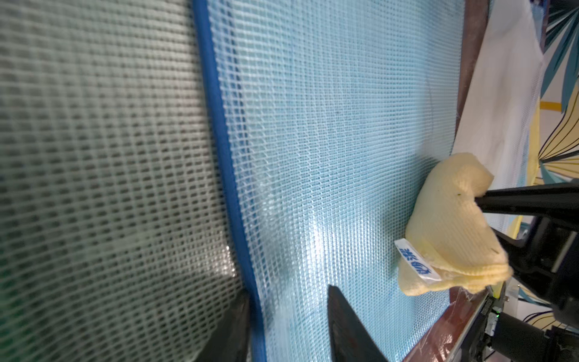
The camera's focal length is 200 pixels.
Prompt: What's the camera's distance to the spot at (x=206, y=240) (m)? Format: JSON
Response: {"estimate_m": 0.084}

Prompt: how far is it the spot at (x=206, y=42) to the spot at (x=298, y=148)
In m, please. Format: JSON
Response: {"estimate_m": 0.054}

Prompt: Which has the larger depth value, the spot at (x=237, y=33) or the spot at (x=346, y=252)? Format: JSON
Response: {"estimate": "spot at (x=346, y=252)"}

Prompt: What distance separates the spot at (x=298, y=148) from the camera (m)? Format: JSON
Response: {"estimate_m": 0.100}

